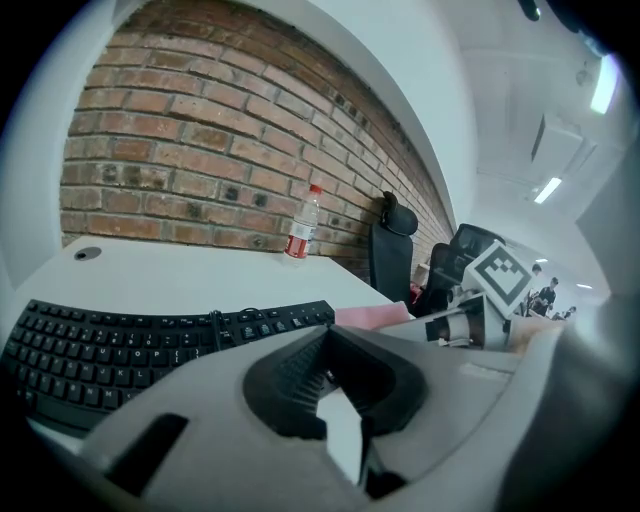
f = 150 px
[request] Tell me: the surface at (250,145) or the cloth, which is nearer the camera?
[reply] the cloth
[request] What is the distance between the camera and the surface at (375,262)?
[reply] 0.522 meters
